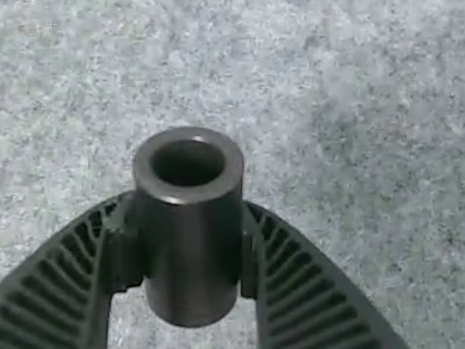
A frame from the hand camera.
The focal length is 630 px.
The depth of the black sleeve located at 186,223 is 4.4 inches.
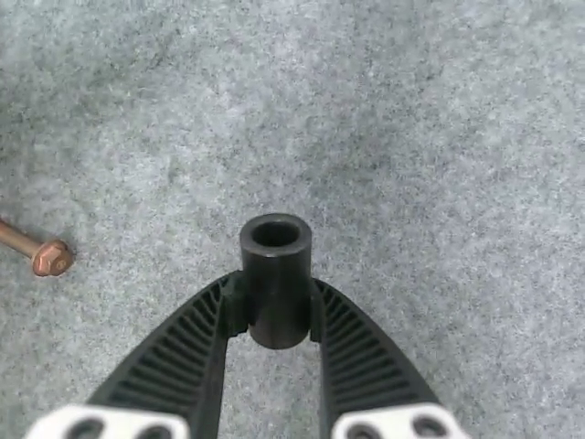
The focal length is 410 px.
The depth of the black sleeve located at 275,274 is 4.4 inches.
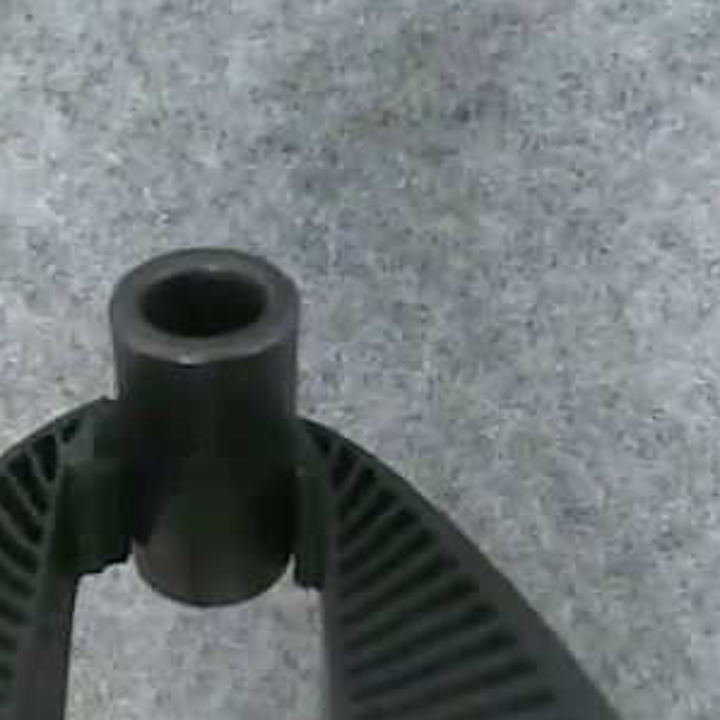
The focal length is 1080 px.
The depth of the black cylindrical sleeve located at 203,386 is 4.3 inches.
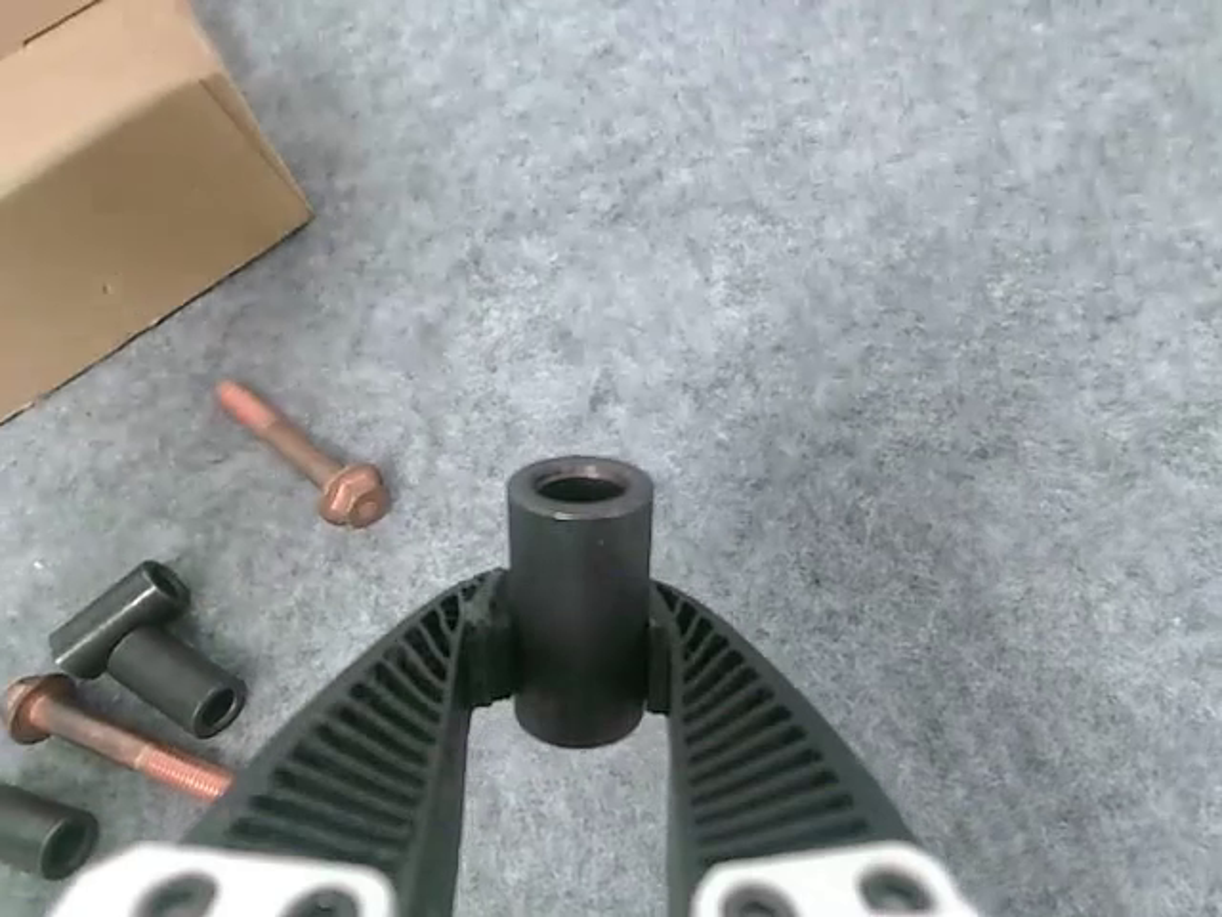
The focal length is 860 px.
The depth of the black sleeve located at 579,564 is 3.9 inches.
